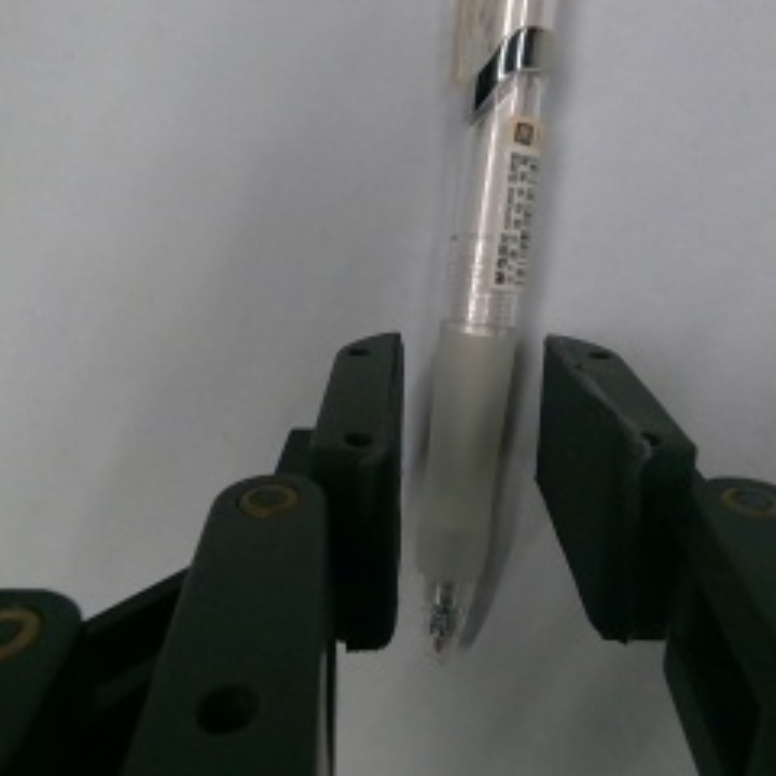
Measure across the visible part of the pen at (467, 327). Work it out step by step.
Actual span ≈ 1.2 cm
Opposite edges: (439, 325), (517, 331)
Span in the image = √((517 − 439)² + (331 − 325)²) = 78 px
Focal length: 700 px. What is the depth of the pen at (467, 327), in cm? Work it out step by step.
Distance = focal length × actual span ÷ span in the image = 700 × 1.2 ÷ 78 = 10.8 cm
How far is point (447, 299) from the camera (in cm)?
10.9
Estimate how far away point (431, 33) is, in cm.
11.0
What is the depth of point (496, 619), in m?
0.120
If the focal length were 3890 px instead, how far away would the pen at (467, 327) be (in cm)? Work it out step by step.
Distance = focal length × actual span ÷ span in the image = 3890 × 1.2 ÷ 78 = 59.8 cm
